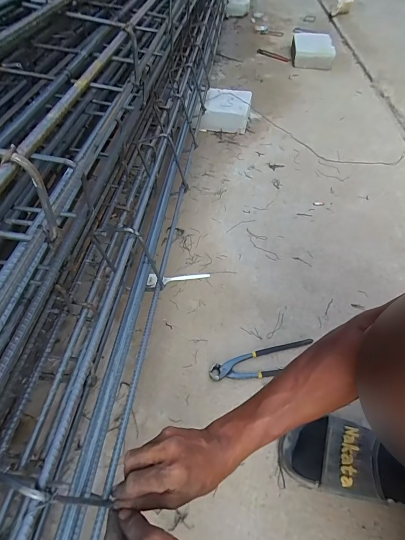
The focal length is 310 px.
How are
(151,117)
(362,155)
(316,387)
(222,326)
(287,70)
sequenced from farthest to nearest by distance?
(287,70)
(362,155)
(151,117)
(222,326)
(316,387)

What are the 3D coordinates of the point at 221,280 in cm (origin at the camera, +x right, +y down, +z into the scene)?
(4.3, 2.4, 70.8)

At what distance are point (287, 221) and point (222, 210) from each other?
178 mm

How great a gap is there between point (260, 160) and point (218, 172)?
0.149 metres

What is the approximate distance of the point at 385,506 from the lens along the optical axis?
0.453 meters

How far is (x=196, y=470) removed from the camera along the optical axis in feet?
1.054

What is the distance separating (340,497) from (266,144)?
3.211 ft

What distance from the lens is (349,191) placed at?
91.1 cm

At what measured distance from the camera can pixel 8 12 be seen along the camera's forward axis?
48.4 cm

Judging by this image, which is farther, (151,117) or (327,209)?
(327,209)

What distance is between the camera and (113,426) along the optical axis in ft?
1.737

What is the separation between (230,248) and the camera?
30.20 inches

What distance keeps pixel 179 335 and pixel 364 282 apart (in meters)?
0.440

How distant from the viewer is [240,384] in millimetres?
564

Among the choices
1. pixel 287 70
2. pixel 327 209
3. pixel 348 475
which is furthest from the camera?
pixel 287 70

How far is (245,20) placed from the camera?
6.545 feet

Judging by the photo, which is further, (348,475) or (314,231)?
(314,231)

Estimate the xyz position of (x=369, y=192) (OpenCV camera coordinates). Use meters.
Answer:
(0.484, -0.225, 0.898)

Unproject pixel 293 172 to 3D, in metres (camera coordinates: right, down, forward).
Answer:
(0.285, -0.307, 0.977)

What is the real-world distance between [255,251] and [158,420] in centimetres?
43.3

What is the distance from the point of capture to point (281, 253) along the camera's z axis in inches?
29.92

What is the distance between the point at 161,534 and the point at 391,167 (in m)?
1.037

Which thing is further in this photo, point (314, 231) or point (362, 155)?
point (362, 155)
